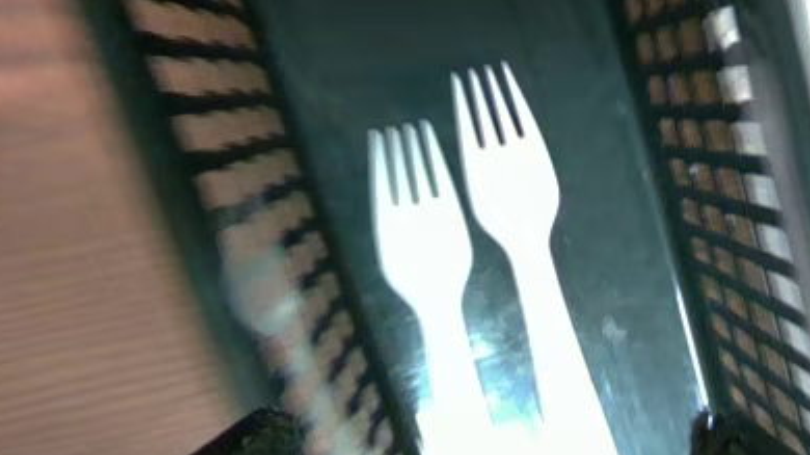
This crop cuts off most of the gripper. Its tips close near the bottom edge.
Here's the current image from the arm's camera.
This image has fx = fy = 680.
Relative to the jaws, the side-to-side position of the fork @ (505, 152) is 5 mm to the right.
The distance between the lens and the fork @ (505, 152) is 209 mm.
